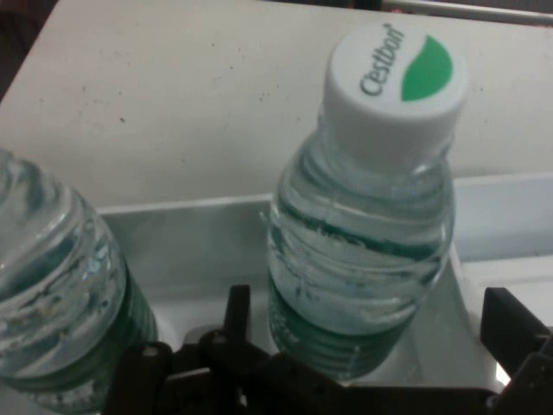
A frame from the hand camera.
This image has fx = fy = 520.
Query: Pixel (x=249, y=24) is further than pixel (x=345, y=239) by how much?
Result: 24.0cm
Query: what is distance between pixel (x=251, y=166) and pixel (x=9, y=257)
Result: 20.0cm
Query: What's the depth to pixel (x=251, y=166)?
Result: 33.2cm
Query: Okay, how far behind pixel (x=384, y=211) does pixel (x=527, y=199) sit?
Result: 12.5cm
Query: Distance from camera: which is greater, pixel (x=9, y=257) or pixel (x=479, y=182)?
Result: pixel (x=479, y=182)
